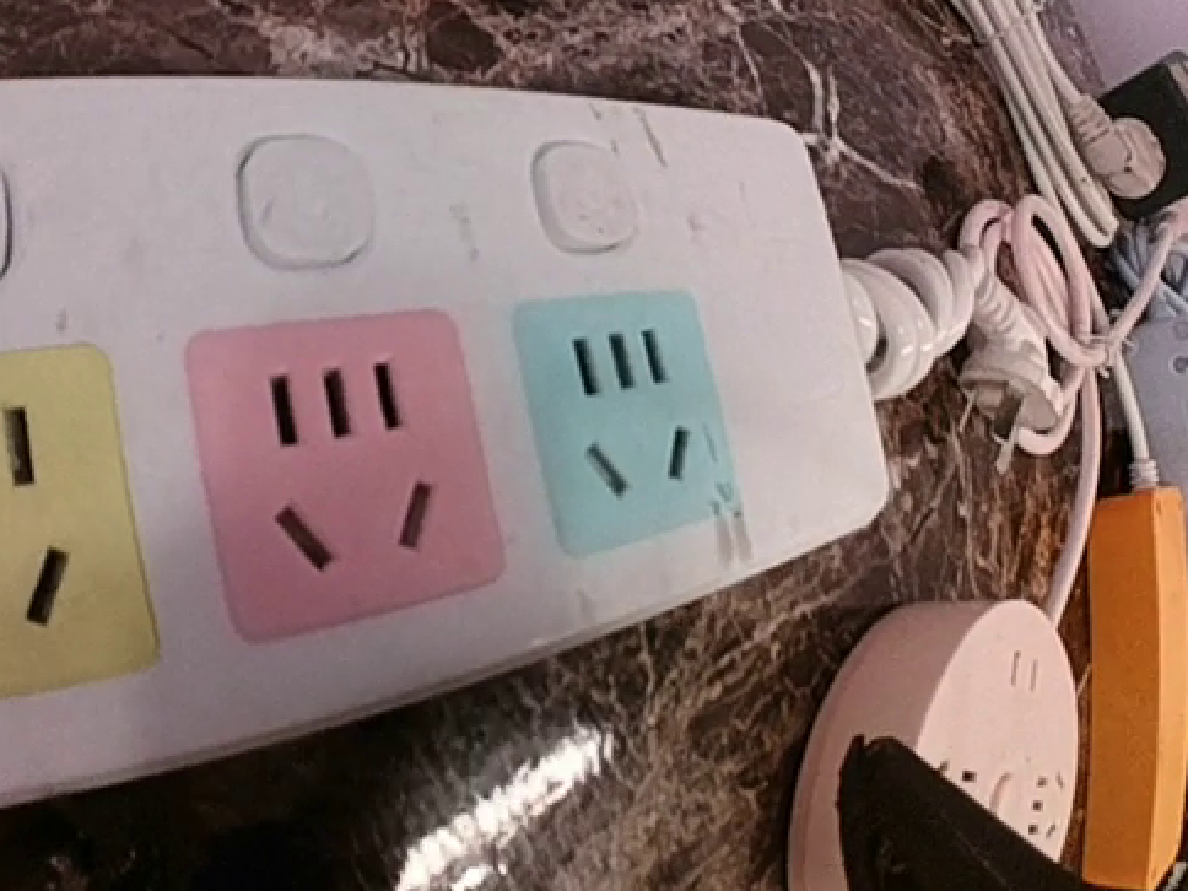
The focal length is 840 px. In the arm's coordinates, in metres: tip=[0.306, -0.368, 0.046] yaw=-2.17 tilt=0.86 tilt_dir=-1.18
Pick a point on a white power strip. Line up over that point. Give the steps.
White power strip: at (197, 416)
Where the gripper would land: (414, 760)
Error right in the picture ≈ -0.041 m
Error up in the picture ≈ 0.044 m
Picture right, in the arm's axes = (cos(yaw), sin(yaw)) = (cos(-2.17), sin(-2.17)) = (-0.564, -0.826)
Picture up, in the arm's axes = (-sin(yaw), cos(yaw)) = (0.826, -0.564)
Move = error right · picture right + error up · picture up = -0.041 · (-0.564, -0.826) + 0.044 · (0.826, -0.564) = (0.059, 0.009) m
New position = tip + move = (0.306, -0.368) + (0.059, 0.009) = (0.365, -0.359) m
Distance to move = √(0.059² + 0.009²) = 0.060 m
Lined up already (within 0.02 m)? 0.060 ≥ 0.02, so no
